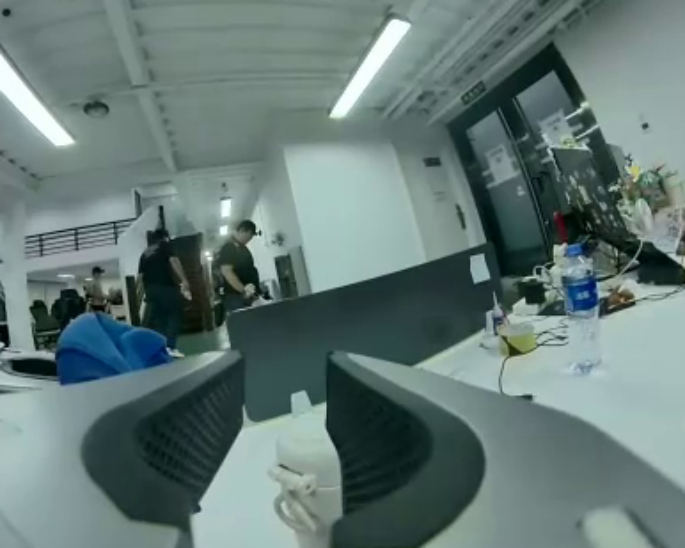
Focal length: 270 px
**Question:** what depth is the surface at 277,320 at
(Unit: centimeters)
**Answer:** 54.5

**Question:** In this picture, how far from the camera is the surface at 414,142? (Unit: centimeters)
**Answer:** 331.5

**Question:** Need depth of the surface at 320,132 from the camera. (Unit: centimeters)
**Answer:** 275.3

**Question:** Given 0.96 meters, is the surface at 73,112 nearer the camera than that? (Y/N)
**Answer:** N

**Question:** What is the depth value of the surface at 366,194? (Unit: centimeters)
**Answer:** 291.4

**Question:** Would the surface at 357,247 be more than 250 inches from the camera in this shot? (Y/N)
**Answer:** N

